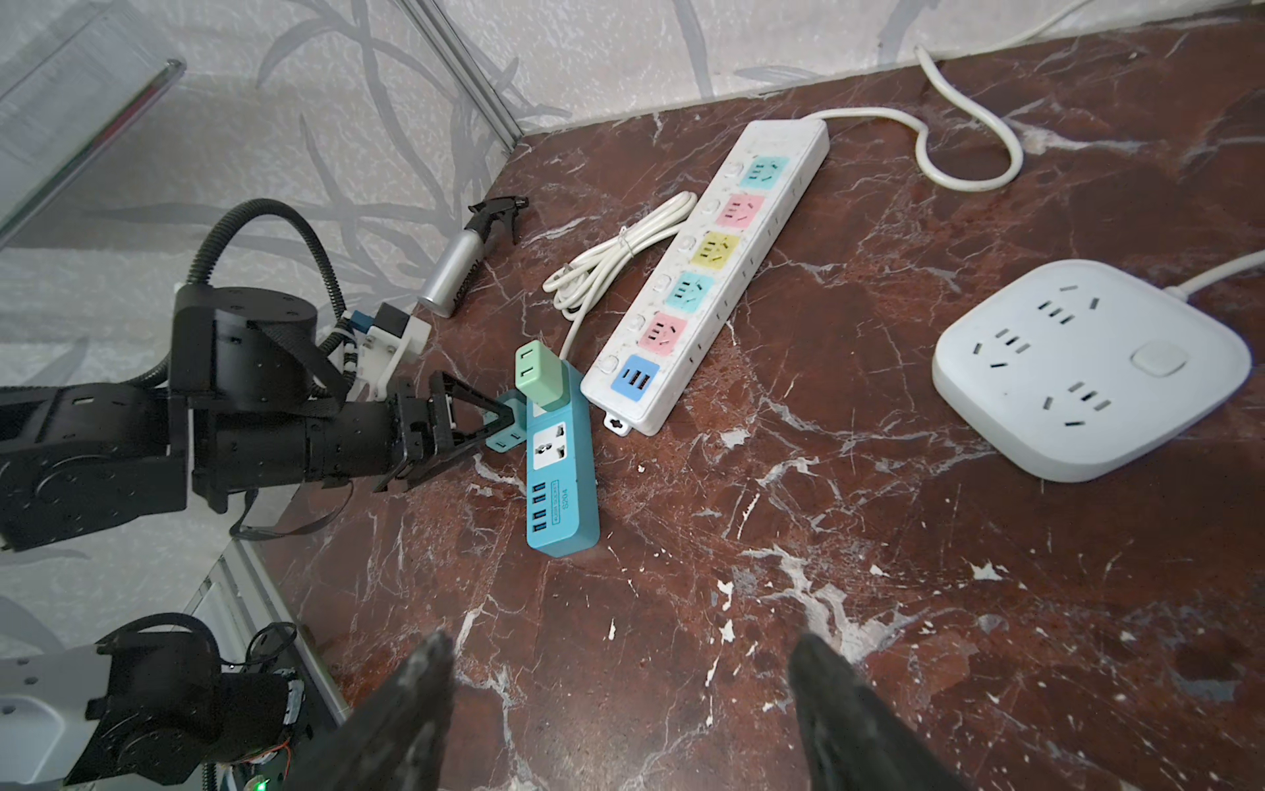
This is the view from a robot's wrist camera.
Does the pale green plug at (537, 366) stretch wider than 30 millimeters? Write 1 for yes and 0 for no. 1
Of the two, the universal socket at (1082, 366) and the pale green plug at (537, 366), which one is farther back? pale green plug
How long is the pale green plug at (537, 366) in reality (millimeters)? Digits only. 60
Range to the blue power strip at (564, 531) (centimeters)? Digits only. 33.8
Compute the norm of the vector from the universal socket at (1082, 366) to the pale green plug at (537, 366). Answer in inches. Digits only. 13.1
